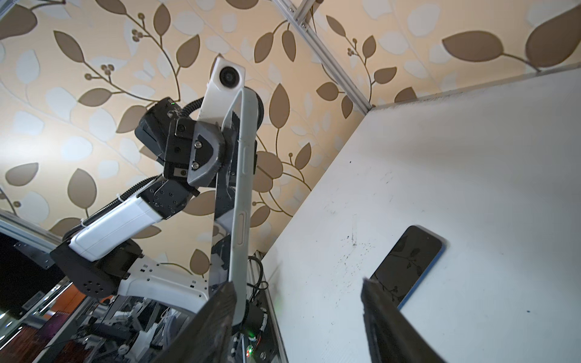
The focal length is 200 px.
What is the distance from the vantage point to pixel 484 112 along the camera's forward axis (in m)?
0.415

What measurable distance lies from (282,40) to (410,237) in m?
0.720

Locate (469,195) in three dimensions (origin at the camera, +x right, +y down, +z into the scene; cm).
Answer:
(29.2, 2.8, 34.1)

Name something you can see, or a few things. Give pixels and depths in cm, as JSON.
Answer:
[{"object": "grey case", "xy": [241, 195], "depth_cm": 12.8}]

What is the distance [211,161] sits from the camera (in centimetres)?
21.6

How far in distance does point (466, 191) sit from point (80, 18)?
0.988 m

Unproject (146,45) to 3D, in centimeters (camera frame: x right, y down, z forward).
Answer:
(-44.4, -36.8, 60.5)

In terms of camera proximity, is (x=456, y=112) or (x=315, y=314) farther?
(x=456, y=112)

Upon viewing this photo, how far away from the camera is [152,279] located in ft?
1.413

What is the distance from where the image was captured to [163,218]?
0.346 metres

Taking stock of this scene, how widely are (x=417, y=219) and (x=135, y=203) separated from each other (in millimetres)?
502

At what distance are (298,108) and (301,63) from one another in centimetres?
15.3

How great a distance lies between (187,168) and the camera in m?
0.258

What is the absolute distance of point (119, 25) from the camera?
57.7 centimetres

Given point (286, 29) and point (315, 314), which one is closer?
point (315, 314)

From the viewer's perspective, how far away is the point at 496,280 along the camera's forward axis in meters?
0.257

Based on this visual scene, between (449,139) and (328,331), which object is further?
(449,139)

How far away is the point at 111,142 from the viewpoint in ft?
2.023
